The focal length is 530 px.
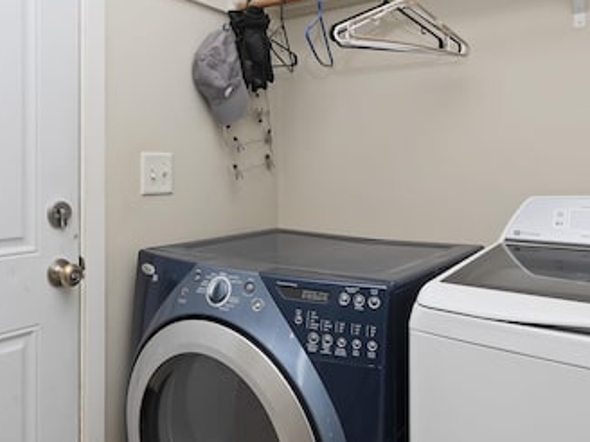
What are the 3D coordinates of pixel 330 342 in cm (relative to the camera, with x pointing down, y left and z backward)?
(23, -6, -108)

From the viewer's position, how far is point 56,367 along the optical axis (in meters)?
1.27

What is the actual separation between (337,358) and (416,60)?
3.43 feet

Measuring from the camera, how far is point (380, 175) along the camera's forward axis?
1.81m

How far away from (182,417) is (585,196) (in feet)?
3.69

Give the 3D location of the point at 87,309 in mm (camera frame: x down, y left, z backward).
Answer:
(224, 529, -1322)

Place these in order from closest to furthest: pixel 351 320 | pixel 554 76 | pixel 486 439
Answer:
pixel 486 439 → pixel 351 320 → pixel 554 76

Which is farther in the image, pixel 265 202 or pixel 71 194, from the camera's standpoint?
pixel 265 202

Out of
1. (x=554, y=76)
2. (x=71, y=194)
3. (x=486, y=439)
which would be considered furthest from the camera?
(x=554, y=76)

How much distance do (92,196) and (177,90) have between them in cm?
44

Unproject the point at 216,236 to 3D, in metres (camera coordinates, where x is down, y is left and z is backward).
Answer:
(0.05, 0.26, -1.72)

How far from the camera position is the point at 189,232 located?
163 cm

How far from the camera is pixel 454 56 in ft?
5.35

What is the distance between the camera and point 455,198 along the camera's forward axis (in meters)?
1.69

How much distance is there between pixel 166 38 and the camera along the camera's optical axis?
58.5 inches

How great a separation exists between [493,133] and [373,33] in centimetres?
50

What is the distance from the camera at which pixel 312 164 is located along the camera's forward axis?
75.8 inches

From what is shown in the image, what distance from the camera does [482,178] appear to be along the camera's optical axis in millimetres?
1648

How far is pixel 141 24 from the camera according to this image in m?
1.40

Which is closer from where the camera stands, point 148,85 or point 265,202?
point 148,85

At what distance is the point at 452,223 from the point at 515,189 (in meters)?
0.20

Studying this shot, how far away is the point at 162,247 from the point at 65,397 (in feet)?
1.48

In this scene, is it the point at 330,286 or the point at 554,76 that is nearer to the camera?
the point at 330,286
